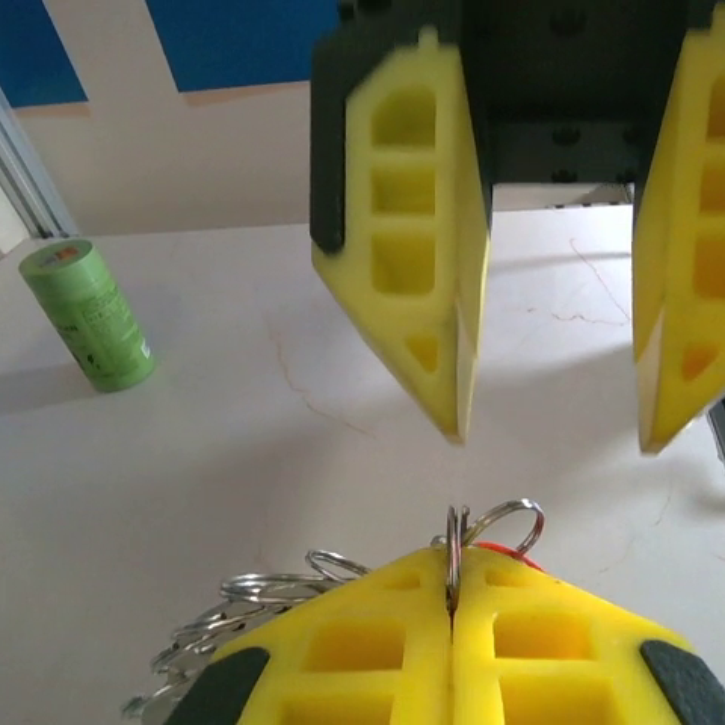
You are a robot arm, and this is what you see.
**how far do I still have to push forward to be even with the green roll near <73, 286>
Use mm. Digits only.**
312

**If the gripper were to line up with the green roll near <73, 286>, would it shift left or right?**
left

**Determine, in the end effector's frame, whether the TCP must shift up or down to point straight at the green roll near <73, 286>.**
down

